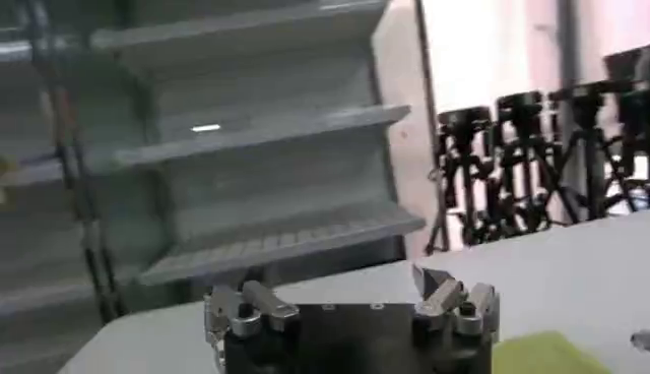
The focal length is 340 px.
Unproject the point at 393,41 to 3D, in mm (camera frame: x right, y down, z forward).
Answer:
(291, -646, 1439)

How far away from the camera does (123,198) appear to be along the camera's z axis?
1.013 meters

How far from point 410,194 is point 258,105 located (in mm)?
742

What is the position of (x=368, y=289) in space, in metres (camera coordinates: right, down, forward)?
(0.067, 0.156, 0.533)

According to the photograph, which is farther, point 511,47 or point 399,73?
point 511,47

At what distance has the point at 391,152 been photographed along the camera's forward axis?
4.616 feet

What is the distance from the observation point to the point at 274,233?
1.198 meters

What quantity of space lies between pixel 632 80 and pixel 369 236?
1.057 meters

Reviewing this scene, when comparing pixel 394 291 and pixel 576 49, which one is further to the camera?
pixel 576 49

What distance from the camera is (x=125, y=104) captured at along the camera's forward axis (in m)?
1.137

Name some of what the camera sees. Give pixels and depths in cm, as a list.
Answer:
- shirt (548, 357): 32.0 cm

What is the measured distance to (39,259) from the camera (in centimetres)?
127.7

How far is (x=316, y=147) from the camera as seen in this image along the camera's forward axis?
1364mm

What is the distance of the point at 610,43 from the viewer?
1696 millimetres

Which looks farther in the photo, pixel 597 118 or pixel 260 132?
pixel 597 118

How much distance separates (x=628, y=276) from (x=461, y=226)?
84.1 centimetres

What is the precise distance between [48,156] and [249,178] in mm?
754

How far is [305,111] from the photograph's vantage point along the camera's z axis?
1.383 metres
